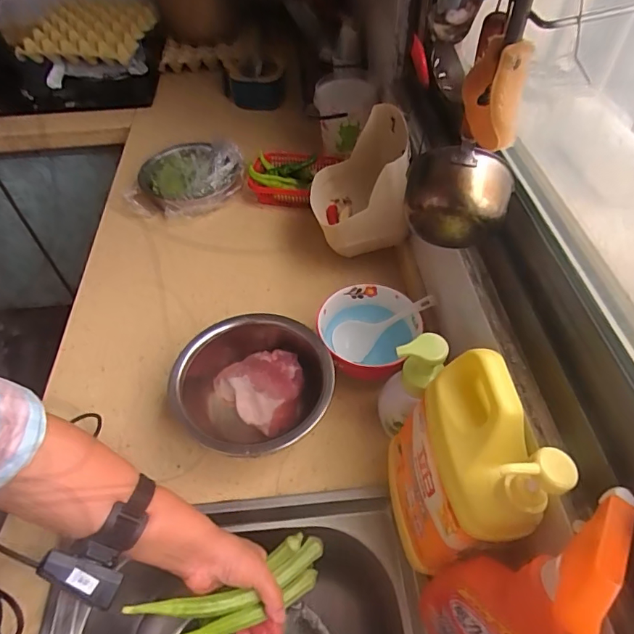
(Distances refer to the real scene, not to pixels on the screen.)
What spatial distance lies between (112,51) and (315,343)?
1.220 meters

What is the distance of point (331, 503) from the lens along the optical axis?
55.5 cm

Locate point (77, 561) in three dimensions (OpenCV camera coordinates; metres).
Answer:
(-0.211, 0.216, 0.412)

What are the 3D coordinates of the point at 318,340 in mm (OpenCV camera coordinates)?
(2, 31, 609)

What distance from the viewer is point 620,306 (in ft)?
1.147

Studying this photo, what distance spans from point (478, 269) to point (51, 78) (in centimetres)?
139.6

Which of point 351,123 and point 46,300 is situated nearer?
point 351,123

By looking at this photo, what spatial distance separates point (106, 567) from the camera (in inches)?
16.62

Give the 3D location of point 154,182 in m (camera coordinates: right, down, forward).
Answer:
(-0.332, -0.274, 0.951)

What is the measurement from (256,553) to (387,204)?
502 millimetres

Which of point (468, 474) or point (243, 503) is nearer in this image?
point (468, 474)

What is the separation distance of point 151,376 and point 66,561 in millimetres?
314

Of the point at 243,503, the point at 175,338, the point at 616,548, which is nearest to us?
the point at 616,548

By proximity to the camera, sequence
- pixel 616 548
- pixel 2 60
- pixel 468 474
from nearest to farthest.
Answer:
pixel 616 548 < pixel 468 474 < pixel 2 60

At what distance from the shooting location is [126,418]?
2.097 feet

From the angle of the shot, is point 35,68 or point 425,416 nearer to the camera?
point 425,416

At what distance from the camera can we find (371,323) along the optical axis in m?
0.678

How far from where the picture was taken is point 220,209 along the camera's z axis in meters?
0.958

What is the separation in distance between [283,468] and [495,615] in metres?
0.284

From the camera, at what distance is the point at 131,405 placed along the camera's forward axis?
25.81 inches

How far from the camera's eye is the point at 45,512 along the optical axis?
0.408 m

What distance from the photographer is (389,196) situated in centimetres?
69.8

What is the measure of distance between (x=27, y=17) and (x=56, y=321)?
3.283ft
